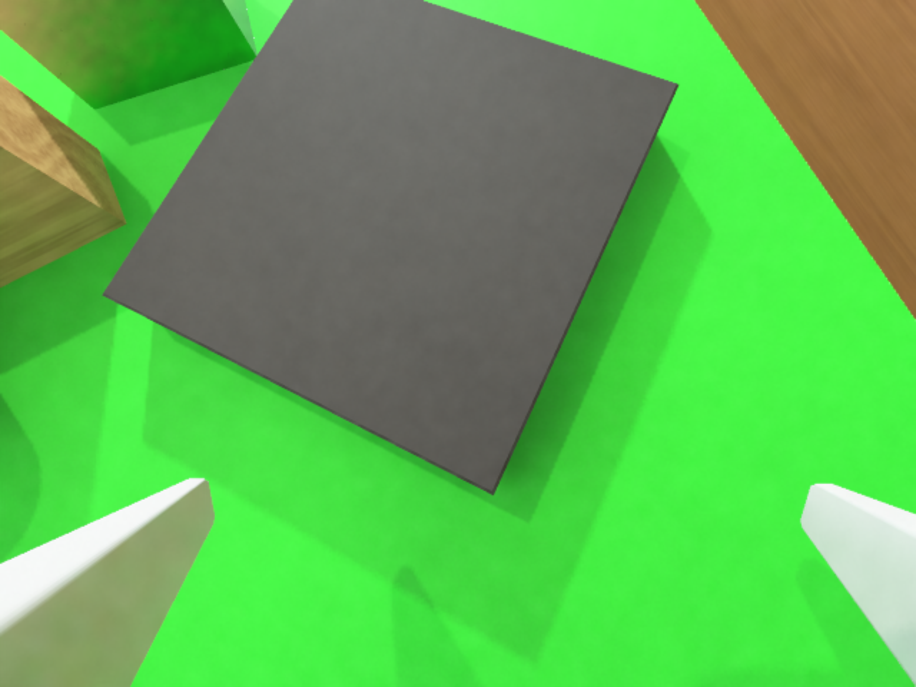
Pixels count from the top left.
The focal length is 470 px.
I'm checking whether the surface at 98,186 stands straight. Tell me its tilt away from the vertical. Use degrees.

0

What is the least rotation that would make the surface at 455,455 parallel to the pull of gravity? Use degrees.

90

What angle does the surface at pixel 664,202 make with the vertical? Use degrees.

90

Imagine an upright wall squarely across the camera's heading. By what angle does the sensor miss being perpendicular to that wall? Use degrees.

14

